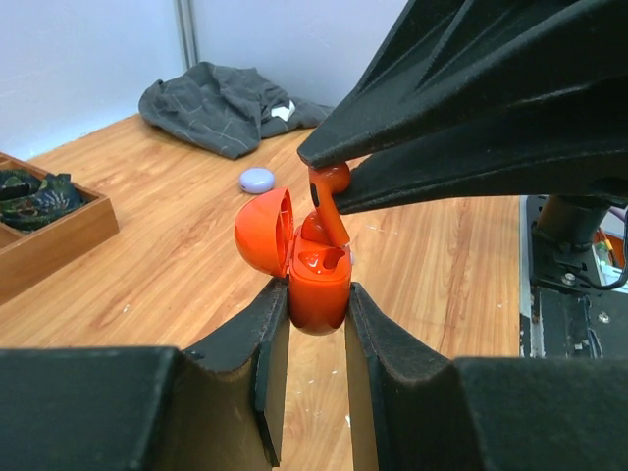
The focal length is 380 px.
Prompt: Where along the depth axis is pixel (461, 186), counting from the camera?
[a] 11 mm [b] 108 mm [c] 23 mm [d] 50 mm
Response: [b]

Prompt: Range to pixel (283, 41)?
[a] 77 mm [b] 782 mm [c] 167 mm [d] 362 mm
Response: [b]

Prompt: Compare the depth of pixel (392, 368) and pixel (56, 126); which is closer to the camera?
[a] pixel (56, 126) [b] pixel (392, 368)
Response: [b]

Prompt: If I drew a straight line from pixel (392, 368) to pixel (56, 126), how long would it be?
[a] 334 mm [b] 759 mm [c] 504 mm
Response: [b]

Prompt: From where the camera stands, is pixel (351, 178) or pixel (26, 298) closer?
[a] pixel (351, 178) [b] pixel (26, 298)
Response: [a]

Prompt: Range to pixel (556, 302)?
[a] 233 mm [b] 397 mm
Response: [b]

